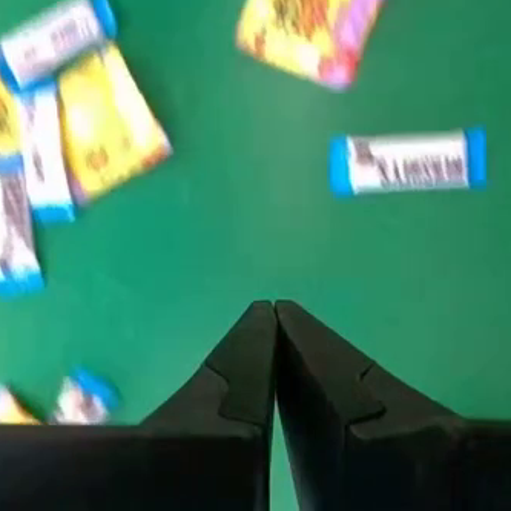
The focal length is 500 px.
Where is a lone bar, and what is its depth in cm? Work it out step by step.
Location: (410, 164)
Edge pixels: (329, 167), (485, 158)
Size in the image = √((485 − 329)² + (167 − 158)²) = 156 px
True size ≈ 9.8 cm
Depth = focal length × true size / size in the image = 500 × 9.8 / 156 = 31.4 cm
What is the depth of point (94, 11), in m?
0.35
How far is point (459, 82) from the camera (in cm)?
31.7
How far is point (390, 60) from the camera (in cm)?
32.4
